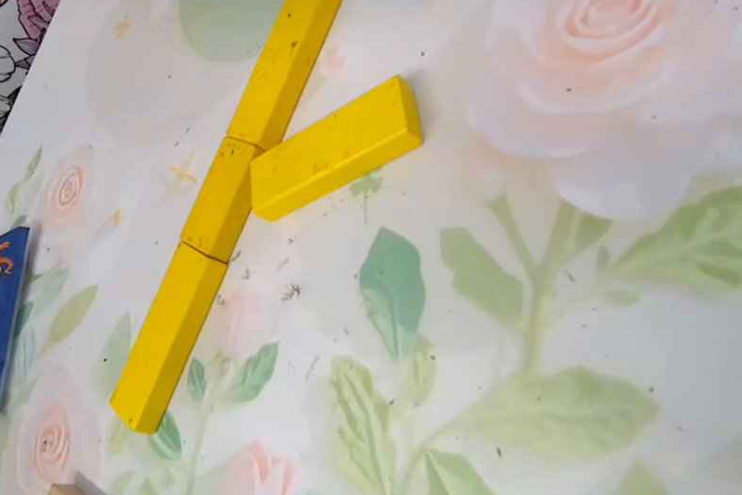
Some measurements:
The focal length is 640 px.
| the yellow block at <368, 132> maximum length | 4in. |
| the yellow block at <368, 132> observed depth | 11in. |
